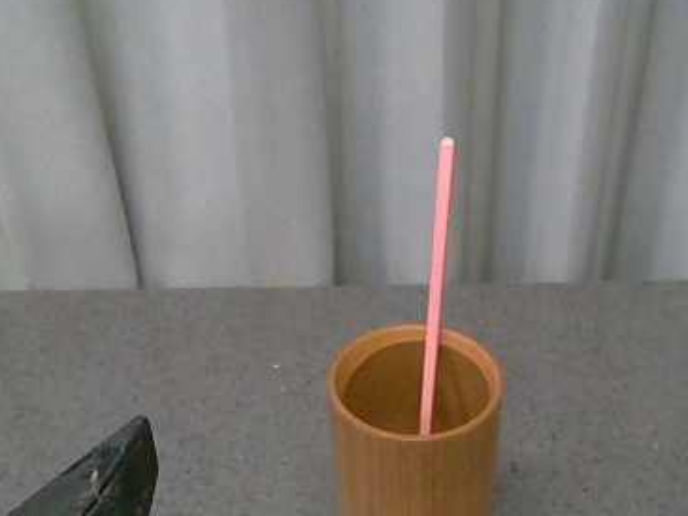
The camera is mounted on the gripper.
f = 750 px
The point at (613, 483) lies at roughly 17.5 inches from the camera.
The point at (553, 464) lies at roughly 18.1 inches from the camera.
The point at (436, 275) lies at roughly 14.2 inches from the camera.
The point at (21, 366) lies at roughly 22.4 inches from the camera.
